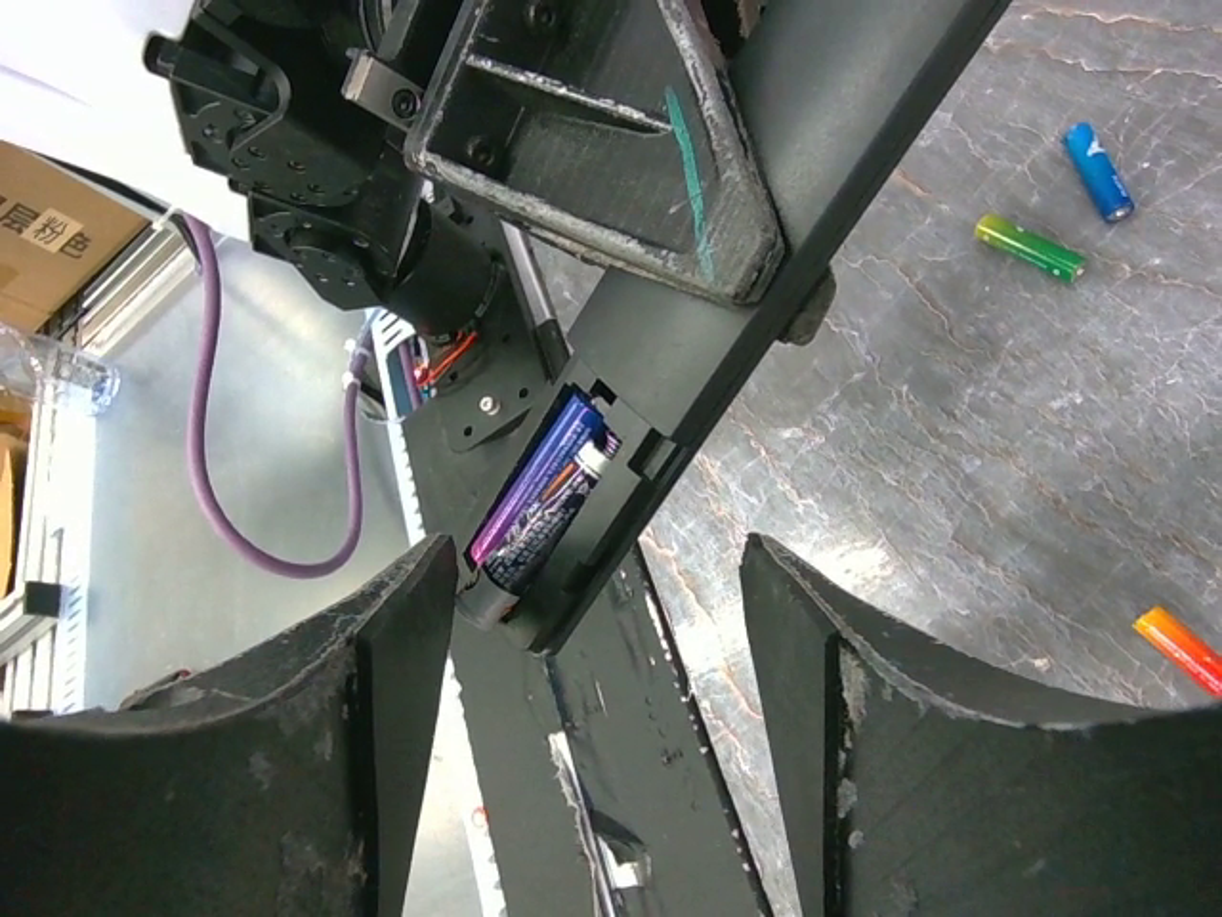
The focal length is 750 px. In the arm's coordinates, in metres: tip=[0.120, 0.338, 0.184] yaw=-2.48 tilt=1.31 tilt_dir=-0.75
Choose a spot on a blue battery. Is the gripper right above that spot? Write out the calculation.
Blue battery: pixel (1089, 153)
Spot straight below the gripper: (596, 551)
Gap right in the picture ≈ 0.126 m
Gap up in the picture ≈ 0.171 m
Picture right, in the arm's axes = (cos(yaw), sin(yaw)) = (cos(-2.48), sin(-2.48)) = (-0.789, -0.614)
Picture up, in the arm's axes = (-sin(yaw), cos(yaw)) = (0.614, -0.789)
Move = gap right * picture right + gap up * picture up = 0.126 * (-0.789, -0.614) + 0.171 * (0.614, -0.789) = (0.006, -0.212) m
New position = tip + move = (0.120, 0.338) + (0.006, -0.212) = (0.126, 0.126) m
Distance to move = sqrt(0.006^2 + (-0.212)^2) = 0.212 m
Lined up (within 0.02 m)? 0.212 >= 0.02, so no
